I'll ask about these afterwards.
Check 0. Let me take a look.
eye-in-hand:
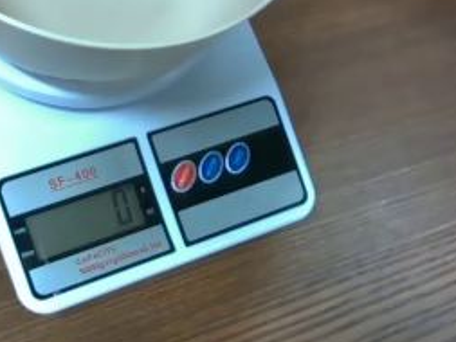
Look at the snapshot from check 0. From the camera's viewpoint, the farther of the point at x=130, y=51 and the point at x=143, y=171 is the point at x=143, y=171.
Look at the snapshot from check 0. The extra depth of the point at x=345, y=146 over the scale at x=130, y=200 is 7.3 cm.
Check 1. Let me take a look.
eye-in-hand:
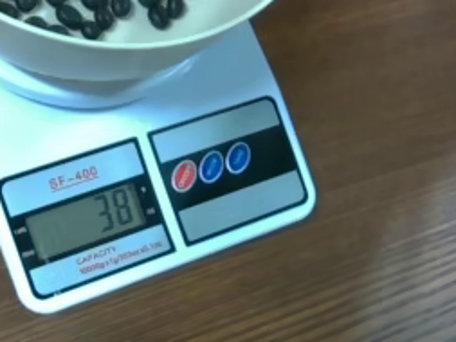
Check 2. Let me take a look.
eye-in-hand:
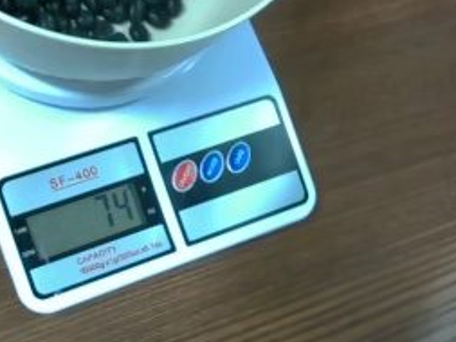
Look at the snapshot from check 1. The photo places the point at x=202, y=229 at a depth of 27.4 cm.
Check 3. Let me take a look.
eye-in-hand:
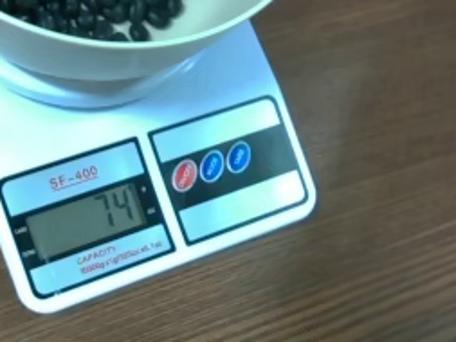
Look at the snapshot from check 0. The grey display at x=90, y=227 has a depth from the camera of 25.2 cm.
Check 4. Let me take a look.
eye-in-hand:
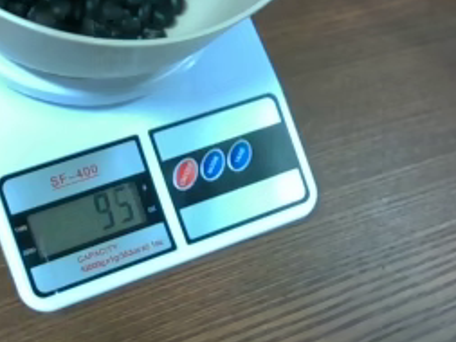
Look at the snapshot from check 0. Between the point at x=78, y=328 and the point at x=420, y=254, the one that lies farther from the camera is the point at x=420, y=254.
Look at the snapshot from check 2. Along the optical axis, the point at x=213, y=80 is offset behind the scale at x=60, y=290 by 4.8 cm.
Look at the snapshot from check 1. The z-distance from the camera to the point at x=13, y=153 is 24.5 cm.
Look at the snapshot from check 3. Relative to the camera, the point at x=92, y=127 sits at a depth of 26.0 cm.
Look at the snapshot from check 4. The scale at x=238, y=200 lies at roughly 28.3 cm from the camera.
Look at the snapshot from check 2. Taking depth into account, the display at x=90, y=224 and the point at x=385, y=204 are 16.2 cm apart.
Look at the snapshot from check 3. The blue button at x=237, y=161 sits 28.6 cm from the camera.
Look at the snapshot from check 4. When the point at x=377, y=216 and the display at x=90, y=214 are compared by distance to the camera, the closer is the display at x=90, y=214.
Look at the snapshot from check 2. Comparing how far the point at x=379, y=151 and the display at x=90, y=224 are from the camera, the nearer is the display at x=90, y=224.
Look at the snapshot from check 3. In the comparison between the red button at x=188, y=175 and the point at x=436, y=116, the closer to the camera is the red button at x=188, y=175.
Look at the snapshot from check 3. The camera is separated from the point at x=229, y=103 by 29.0 cm.
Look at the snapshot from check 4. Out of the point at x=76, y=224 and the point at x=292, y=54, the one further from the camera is the point at x=292, y=54.
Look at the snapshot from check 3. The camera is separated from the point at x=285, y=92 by 33.1 cm.
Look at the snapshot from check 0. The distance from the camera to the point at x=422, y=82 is 36.6 cm.
